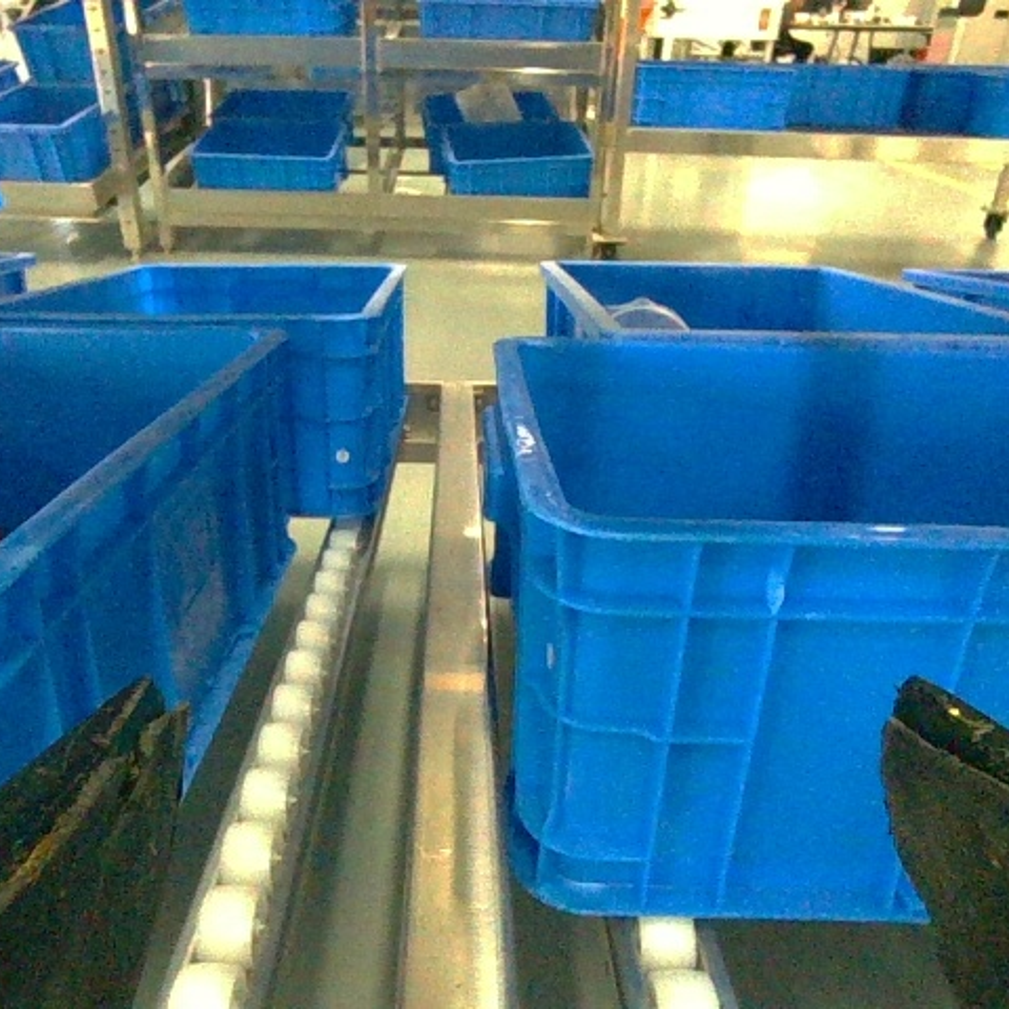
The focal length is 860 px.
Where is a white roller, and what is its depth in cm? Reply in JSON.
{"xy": [665, 936], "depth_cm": 32.7}
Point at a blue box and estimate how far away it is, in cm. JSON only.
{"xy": [707, 621], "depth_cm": 27.2}
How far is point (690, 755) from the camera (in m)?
0.29
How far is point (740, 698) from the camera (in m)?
0.28
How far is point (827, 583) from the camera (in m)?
0.27
